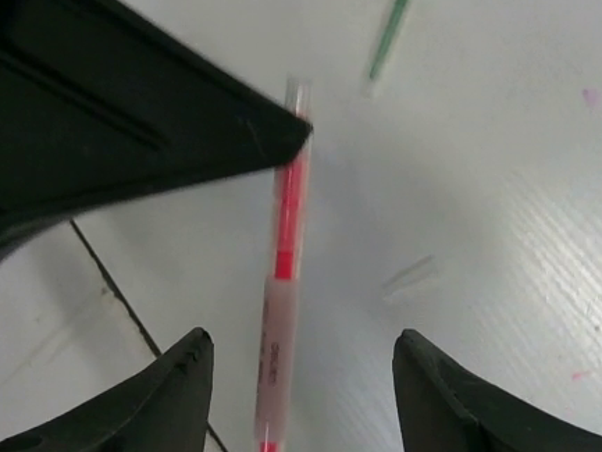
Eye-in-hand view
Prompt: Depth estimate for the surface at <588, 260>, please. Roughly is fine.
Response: About 25cm from the camera.

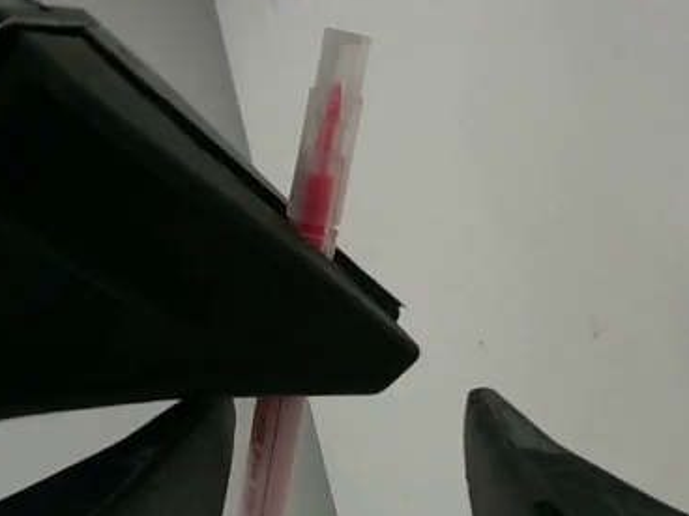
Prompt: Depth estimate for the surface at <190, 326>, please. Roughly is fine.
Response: About 12cm from the camera.

